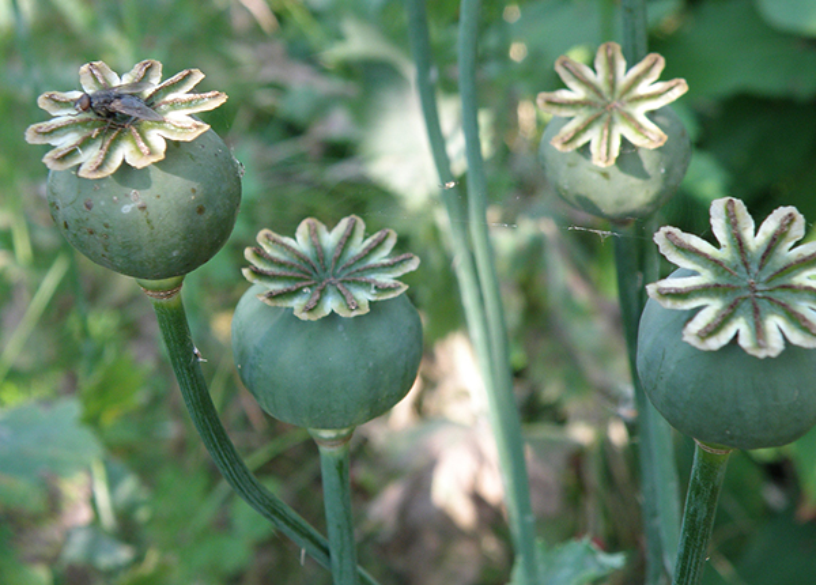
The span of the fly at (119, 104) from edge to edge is 0.5 centimetres.
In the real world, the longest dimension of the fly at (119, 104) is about 1.2 centimetres.
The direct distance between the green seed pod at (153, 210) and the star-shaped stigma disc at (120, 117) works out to 1.3 centimetres.
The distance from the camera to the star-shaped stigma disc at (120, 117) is 16.1 centimetres.
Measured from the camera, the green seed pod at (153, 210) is 16.0 centimetres away.
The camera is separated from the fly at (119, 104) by 15.9 centimetres.
